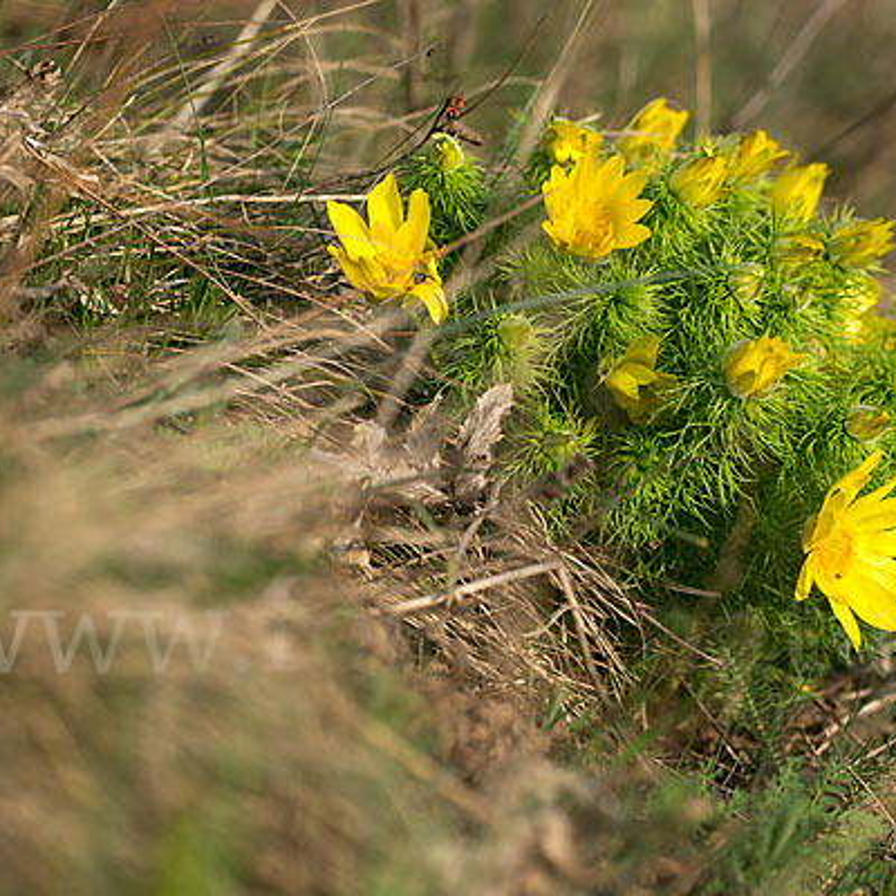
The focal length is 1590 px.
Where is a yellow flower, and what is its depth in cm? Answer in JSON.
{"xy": [865, 552], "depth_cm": 47.7}
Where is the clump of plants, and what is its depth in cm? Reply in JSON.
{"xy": [706, 368], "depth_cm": 48.4}
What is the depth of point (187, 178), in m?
0.54
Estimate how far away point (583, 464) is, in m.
0.48
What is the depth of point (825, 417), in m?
0.49
